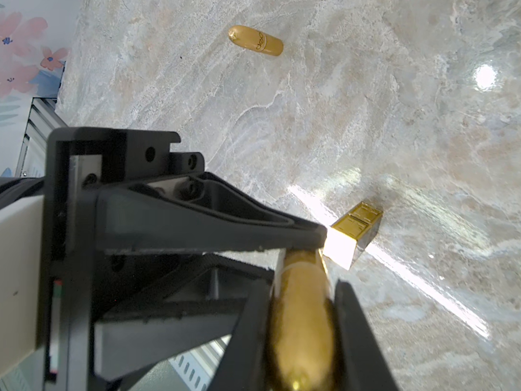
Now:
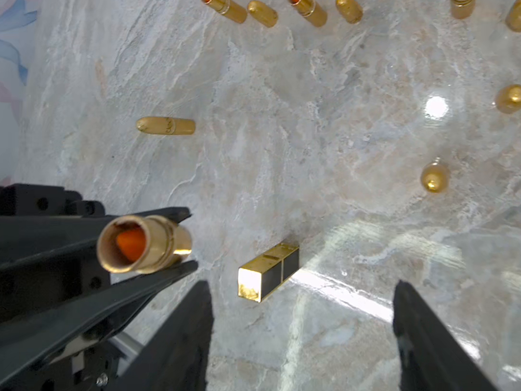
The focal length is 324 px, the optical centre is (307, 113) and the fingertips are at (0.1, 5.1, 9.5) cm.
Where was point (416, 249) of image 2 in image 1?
out of view
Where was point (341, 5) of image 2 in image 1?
out of view
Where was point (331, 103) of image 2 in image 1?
[468, 64]
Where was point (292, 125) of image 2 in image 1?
[407, 77]
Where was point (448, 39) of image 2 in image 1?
out of view
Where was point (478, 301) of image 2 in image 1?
out of view
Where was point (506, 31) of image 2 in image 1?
out of view
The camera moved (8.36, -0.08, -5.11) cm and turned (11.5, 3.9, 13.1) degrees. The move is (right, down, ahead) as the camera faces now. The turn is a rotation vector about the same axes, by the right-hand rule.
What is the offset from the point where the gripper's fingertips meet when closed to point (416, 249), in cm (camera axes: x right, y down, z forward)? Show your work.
Match in image 1: out of view, so can't triangulate
Depth by eye ≈ 28.7 cm
Right of the camera ≈ 9.7 cm
Down from the camera ≈ 11.2 cm
From the fingertips = (right, down, depth) - fingertips = (9.7, 11.2, 28.7) - (0.1, 5.1, 9.5) = (9.6, 6.1, 19.2) cm
If I closed now, would that point be between the fingertips? no
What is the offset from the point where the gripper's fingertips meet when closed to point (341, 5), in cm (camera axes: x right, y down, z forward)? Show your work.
Match in image 1: out of view, so can't triangulate
Depth by eye ≈ 29.4 cm
Right of the camera ≈ 3.1 cm
Down from the camera ≈ -9.2 cm
From the fingertips = (right, down, depth) - fingertips = (3.1, -9.2, 29.4) - (0.1, 5.1, 9.5) = (3.0, -14.3, 19.9) cm
If I closed now, would that point be between the fingertips? no
